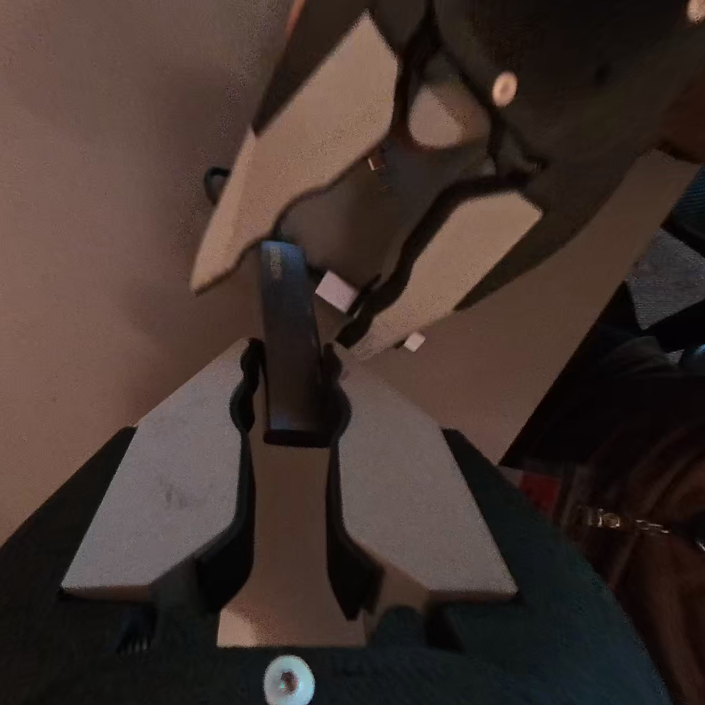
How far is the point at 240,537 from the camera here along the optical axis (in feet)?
0.226

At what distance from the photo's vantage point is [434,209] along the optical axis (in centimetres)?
15.2

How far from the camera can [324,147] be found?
0.431ft

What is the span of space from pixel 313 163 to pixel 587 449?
1.010 feet

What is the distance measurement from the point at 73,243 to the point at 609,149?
0.212 meters

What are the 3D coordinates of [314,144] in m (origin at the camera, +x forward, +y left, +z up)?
(0.131, 0.013, 0.060)

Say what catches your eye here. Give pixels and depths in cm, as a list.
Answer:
- white connector block (335,289): 21.6 cm
- slim dark metal hub (288,338): 14.6 cm
- pale beige counter (3,150): 19.3 cm

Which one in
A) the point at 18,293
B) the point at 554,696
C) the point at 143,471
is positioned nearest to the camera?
the point at 554,696

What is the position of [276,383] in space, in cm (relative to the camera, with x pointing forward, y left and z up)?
(12.9, 2.5, -1.0)

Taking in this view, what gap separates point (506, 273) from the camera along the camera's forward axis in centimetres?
15.7

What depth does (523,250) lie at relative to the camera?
0.153 meters

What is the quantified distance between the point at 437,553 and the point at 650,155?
0.943 ft

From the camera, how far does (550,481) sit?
344 millimetres

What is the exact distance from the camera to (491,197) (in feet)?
0.468

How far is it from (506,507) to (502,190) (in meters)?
0.101

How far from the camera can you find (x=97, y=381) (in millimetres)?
187

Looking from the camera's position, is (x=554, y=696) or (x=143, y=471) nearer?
(x=554, y=696)

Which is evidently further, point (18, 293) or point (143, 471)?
point (18, 293)
